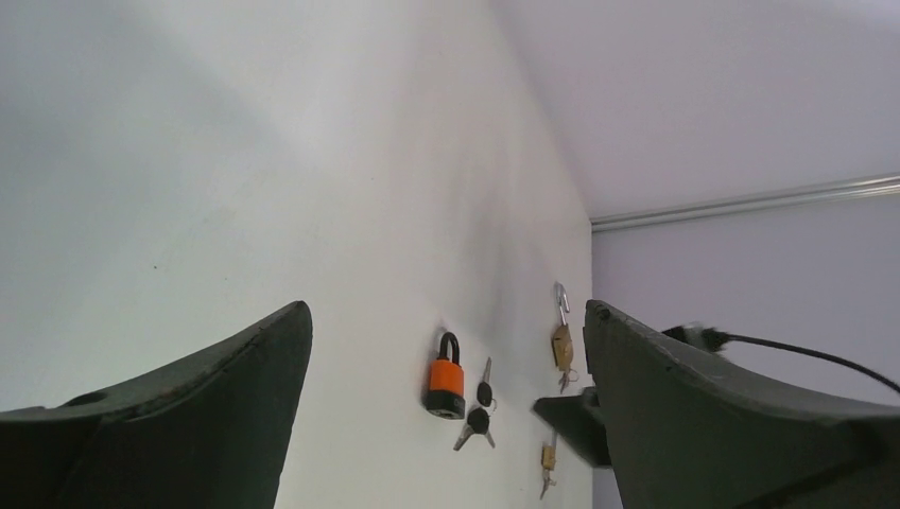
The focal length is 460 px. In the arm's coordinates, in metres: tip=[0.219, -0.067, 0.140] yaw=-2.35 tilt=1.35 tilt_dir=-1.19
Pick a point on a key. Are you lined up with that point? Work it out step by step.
Key: pixel (477, 426)
Where the gripper would land if it went straight down: (196, 328)
Gap right in the image: about 0.289 m
Gap up in the image: about -0.077 m
Image right, in the arm's axes = (cos(yaw), sin(yaw)) = (cos(-2.35), sin(-2.35)) = (-0.703, -0.711)
Image up, in the arm's axes = (-sin(yaw), cos(yaw)) = (0.711, -0.703)
Move = gap right * image right + gap up * image up = 0.289 * (-0.703, -0.711) + (-0.077) * (0.711, -0.703) = (-0.258, -0.151) m
Goal = tip + move = (0.219, -0.067) + (-0.258, -0.151) = (-0.039, -0.218) m
Length of the move = sqrt((-0.258)^2 + (-0.151)^2) = 0.299 m
Lined up (within 0.02 m)? 0.299 >= 0.02, so no
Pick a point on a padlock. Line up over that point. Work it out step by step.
Padlock: pixel (445, 402)
Where the gripper would land if it went straight down: (196, 328)
Gap right in the image: about 0.201 m
Gap up in the image: about -0.047 m
Image right, in the arm's axes = (cos(yaw), sin(yaw)) = (cos(-2.35), sin(-2.35)) = (-0.703, -0.711)
Image up, in the arm's axes = (-sin(yaw), cos(yaw)) = (0.711, -0.703)
Move = gap right * image right + gap up * image up = 0.201 * (-0.703, -0.711) + (-0.047) * (0.711, -0.703) = (-0.175, -0.110) m
Goal = tip + move = (0.219, -0.067) + (-0.175, -0.110) = (0.044, -0.177) m
Length of the move = sqrt((-0.175)^2 + (-0.110)^2) = 0.207 m
Lined up before moving (within 0.02 m)? 0.207 >= 0.02, so no
